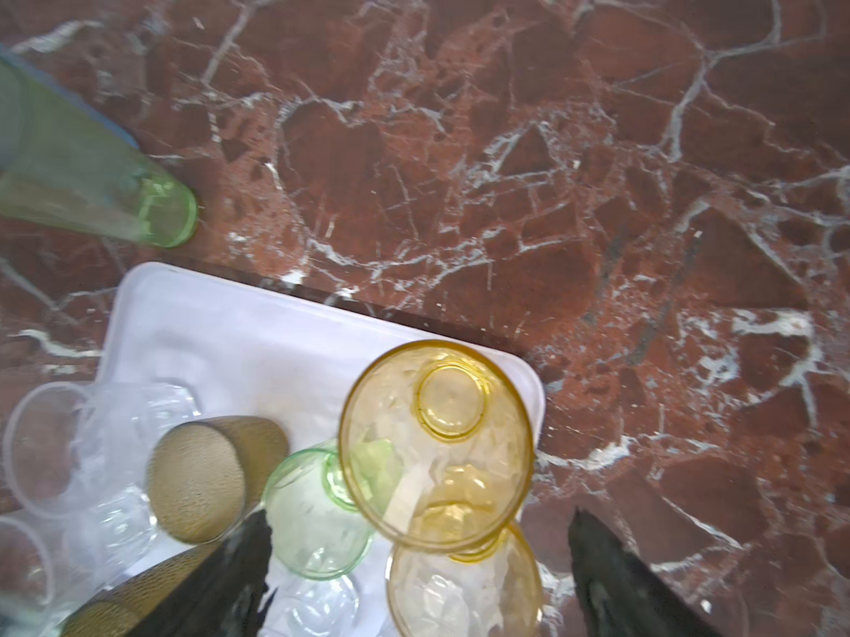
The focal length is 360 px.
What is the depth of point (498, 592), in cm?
19.5
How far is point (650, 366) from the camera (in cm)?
27.3
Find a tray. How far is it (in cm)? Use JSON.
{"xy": [270, 355], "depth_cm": 31.7}
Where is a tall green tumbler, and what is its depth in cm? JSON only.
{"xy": [17, 156], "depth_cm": 20.0}
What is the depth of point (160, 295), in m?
0.336
